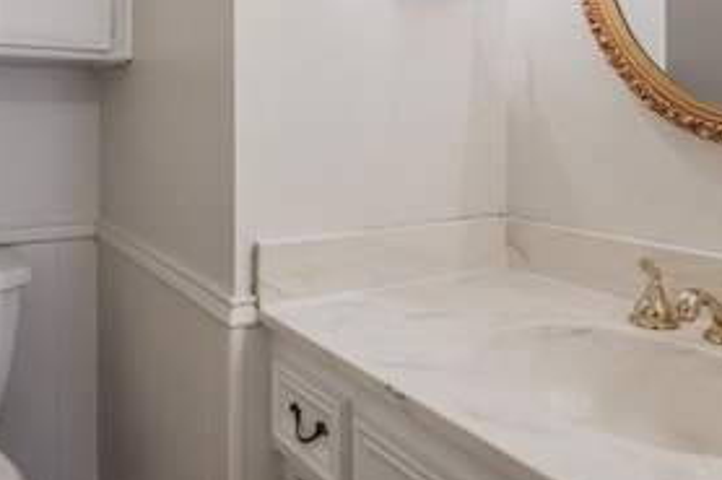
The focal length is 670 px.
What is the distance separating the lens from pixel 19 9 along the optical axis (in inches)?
58.9

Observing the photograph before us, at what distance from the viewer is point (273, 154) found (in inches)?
46.6

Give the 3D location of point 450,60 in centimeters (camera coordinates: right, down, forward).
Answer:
(19, -39, 138)

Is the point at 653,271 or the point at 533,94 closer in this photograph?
the point at 653,271

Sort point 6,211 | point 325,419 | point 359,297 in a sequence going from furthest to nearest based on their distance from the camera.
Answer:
1. point 6,211
2. point 359,297
3. point 325,419

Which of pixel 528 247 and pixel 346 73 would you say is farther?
pixel 528 247

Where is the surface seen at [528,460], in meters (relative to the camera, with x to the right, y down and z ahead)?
(0.17, 0.21, 0.72)

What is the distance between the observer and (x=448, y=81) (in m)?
1.38

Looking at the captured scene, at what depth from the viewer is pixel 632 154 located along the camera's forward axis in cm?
125

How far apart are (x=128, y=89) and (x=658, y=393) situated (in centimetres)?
133

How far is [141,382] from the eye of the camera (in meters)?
1.68

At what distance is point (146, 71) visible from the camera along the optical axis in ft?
5.03

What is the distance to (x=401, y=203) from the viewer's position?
1353 millimetres

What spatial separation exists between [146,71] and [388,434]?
3.36 feet

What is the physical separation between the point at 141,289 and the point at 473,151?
84 cm

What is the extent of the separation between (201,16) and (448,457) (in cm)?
87

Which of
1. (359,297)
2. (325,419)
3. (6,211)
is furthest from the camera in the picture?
(6,211)

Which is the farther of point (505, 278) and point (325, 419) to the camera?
point (505, 278)

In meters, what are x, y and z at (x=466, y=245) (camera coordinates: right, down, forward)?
(0.22, 0.00, 1.45)

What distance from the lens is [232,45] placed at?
3.67 ft

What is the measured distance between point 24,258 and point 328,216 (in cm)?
101

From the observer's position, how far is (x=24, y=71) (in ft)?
5.83

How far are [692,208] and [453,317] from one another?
454mm
